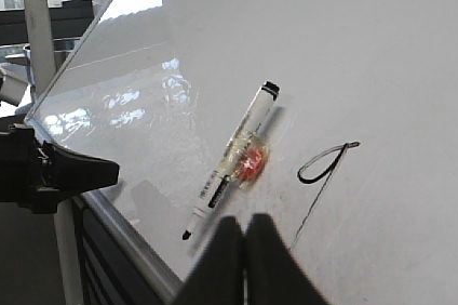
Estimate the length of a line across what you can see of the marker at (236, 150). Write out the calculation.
Real size ≈ 13.5 cm
Endpoints: (188, 238), (273, 84)
Size in pixels = √((273 − 188)² + (238 − 84)²) = 176 px
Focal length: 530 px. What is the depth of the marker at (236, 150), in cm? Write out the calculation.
Distance = focal length × real size / size in pixels = 530 × 13.5 / 176 = 40.7 cm
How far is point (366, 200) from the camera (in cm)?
32.1
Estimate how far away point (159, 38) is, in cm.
68.0
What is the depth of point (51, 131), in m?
0.80
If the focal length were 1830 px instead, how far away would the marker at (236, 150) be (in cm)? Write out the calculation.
Distance = focal length × real size / size in pixels = 1830 × 13.5 / 176 = 140.4 cm
